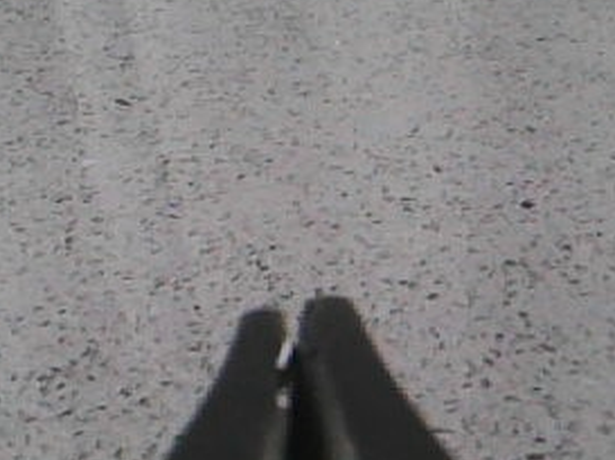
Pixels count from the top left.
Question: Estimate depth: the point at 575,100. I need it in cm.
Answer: 32.2cm

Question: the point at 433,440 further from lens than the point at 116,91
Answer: No

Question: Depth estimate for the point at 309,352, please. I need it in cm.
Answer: 10.2cm

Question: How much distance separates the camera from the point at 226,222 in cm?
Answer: 28.0cm

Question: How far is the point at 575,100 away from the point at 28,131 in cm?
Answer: 16.0cm

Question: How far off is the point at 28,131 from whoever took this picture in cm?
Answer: 32.1cm

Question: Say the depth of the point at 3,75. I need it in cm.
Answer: 35.2cm

